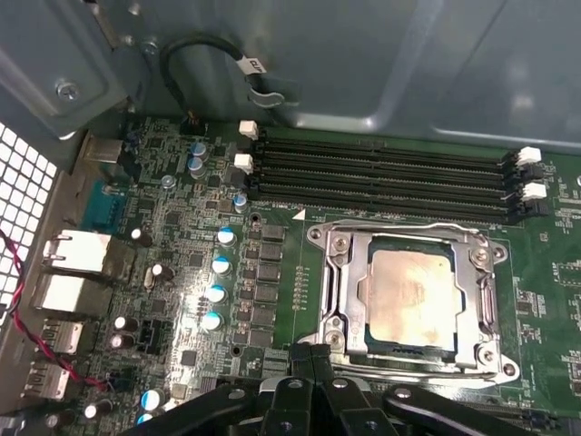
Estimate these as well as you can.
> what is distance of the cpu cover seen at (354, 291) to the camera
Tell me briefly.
Looks like 17.0 cm.
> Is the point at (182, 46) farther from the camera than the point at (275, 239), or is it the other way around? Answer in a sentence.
The point at (275, 239) is the more distant one.
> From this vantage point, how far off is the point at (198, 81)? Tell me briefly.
Depth: 18.0 cm.
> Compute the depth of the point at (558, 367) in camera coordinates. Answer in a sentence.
Its depth is about 16.6 cm.
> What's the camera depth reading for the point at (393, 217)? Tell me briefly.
18.8 cm.
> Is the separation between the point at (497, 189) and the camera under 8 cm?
no
